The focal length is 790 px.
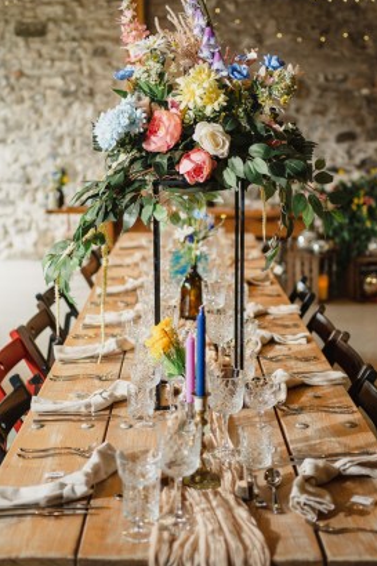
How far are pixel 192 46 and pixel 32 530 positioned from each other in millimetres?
1357

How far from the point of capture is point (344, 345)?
10.0ft

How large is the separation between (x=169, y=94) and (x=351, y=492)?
119 cm

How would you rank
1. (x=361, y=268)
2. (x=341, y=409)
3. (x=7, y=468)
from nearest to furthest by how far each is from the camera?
(x=7, y=468), (x=341, y=409), (x=361, y=268)

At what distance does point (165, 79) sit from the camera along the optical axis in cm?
227

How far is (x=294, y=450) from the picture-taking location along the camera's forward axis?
6.88 ft

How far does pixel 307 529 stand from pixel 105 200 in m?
1.03

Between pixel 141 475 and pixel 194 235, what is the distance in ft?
6.19

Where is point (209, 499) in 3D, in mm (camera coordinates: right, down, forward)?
(47, 490, 1796)

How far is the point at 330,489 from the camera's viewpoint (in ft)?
6.20

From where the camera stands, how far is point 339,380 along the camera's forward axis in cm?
266

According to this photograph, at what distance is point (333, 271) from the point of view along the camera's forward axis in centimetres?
714

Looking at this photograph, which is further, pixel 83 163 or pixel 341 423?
pixel 83 163

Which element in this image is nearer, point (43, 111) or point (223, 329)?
point (223, 329)

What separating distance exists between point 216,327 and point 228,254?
2.16 metres

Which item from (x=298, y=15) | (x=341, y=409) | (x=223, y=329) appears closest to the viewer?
(x=341, y=409)

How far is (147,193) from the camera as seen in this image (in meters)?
2.25

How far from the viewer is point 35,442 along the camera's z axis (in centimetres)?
218

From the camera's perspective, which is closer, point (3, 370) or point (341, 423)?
point (341, 423)

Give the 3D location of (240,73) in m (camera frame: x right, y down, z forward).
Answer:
(0.15, -0.58, 2.17)

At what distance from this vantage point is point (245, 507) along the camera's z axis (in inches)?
68.6

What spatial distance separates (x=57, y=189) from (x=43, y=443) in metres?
6.21

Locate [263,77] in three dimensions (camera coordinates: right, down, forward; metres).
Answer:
(0.21, -0.59, 2.25)
